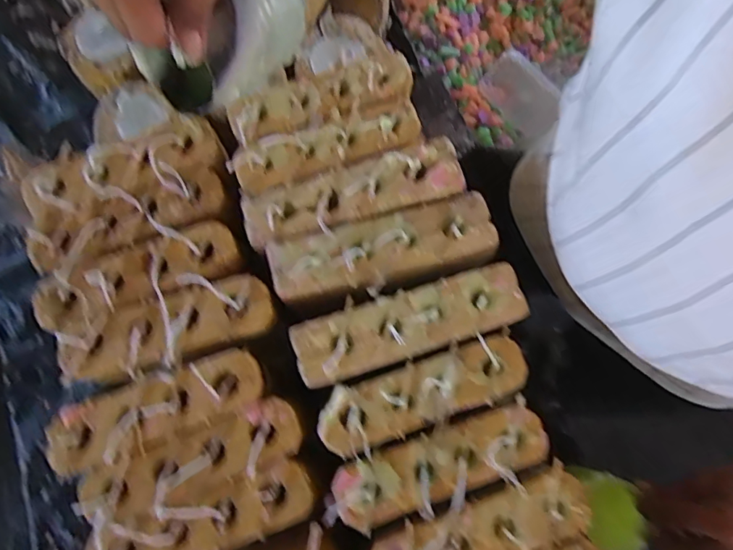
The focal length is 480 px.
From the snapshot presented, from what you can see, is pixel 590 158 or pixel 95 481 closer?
pixel 590 158

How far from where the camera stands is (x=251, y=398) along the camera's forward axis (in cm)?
36.7

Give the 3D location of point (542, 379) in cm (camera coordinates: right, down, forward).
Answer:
(21.2, 12.6, 58.3)

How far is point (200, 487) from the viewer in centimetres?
35.2

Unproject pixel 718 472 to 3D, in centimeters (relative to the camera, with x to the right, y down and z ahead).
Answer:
(30.6, 17.2, 42.0)

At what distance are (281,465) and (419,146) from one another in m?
0.272

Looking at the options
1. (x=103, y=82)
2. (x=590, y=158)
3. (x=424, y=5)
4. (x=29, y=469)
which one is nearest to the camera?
(x=590, y=158)

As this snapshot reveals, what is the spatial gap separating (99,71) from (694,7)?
0.502m

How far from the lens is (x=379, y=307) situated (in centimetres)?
37.9

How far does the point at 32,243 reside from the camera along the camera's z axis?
1.299ft

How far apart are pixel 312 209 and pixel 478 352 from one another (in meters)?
0.176

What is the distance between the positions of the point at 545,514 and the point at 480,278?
178 millimetres

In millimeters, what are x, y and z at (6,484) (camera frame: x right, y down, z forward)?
(-902, 525, 1214)

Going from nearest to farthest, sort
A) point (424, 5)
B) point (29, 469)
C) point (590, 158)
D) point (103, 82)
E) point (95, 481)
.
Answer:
point (590, 158) → point (95, 481) → point (103, 82) → point (29, 469) → point (424, 5)

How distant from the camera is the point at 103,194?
40.0 centimetres

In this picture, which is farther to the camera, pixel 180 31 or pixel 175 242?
pixel 175 242

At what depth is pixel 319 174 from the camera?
40.4cm

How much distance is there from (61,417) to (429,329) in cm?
28.3

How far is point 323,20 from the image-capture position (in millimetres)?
501

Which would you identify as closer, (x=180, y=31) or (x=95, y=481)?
(x=180, y=31)

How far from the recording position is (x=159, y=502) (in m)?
0.346

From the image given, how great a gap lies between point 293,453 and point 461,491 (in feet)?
0.413

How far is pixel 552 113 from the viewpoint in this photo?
2.422 feet
